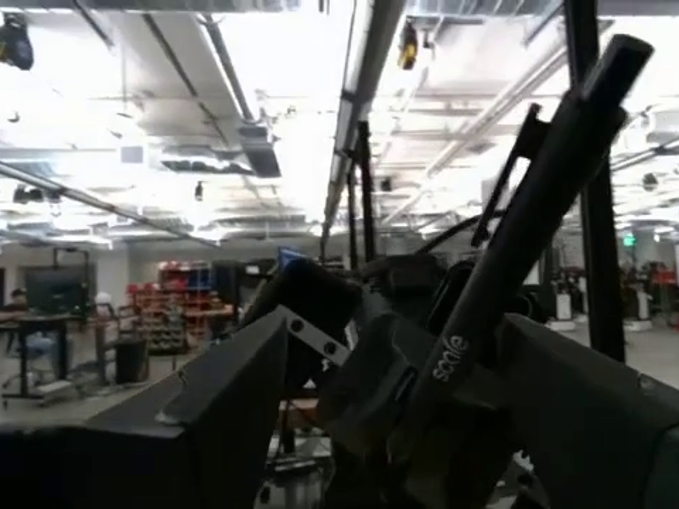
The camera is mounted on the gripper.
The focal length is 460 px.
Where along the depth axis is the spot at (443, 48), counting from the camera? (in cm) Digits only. 338.2
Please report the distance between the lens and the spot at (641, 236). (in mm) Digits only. 5044
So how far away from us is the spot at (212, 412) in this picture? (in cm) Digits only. 6.4
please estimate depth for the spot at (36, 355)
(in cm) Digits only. 508.5
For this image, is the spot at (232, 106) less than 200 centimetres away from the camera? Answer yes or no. no
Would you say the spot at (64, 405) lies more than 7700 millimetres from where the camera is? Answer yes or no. no
